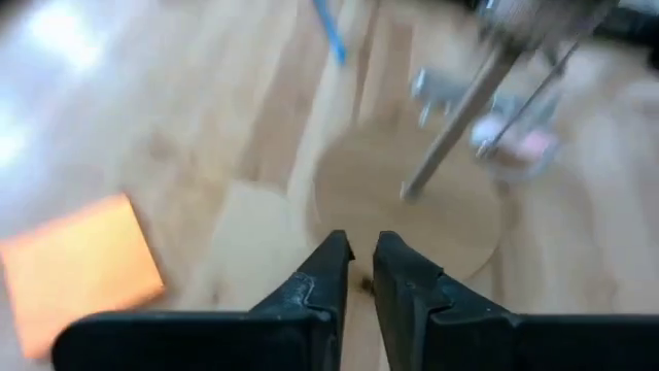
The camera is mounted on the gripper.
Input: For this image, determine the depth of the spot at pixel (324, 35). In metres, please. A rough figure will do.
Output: 0.37m
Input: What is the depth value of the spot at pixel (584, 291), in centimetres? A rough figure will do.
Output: 25cm
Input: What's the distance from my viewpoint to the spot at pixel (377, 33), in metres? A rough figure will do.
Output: 0.38m
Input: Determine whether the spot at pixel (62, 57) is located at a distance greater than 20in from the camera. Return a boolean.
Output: false
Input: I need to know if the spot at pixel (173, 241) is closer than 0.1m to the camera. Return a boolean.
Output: false
